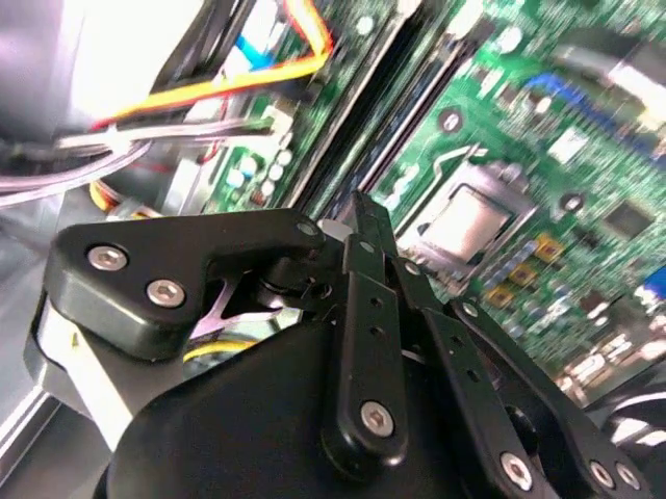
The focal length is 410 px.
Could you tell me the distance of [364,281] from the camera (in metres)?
0.102

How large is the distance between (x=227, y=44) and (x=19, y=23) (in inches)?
5.29

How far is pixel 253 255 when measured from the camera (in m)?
0.104

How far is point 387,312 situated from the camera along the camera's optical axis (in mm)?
94

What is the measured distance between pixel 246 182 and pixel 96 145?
0.239 feet

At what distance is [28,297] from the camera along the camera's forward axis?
157mm

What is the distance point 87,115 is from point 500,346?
0.223 m

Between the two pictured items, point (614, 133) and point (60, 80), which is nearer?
point (614, 133)

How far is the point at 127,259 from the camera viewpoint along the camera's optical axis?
0.078 meters

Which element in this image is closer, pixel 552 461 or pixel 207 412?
pixel 207 412

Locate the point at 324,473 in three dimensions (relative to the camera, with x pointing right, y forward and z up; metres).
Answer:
(-0.001, 0.061, -0.034)

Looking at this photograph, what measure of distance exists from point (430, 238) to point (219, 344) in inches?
4.95

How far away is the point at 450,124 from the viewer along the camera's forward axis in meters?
0.186

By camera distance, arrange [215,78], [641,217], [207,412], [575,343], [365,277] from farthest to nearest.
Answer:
[575,343], [641,217], [215,78], [365,277], [207,412]

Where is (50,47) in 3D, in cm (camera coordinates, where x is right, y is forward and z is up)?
(-13.7, 19.8, 9.7)

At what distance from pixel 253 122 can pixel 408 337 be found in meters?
0.103

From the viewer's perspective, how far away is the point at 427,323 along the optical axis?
0.100m

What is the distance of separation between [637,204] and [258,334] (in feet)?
0.691

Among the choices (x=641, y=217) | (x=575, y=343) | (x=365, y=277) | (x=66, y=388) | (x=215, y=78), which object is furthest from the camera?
(x=575, y=343)

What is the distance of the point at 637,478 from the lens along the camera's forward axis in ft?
0.278

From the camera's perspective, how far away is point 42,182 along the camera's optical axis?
0.142 meters

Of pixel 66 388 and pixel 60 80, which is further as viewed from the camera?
pixel 60 80

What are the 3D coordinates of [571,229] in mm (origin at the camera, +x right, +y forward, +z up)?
(123, 209, 9)
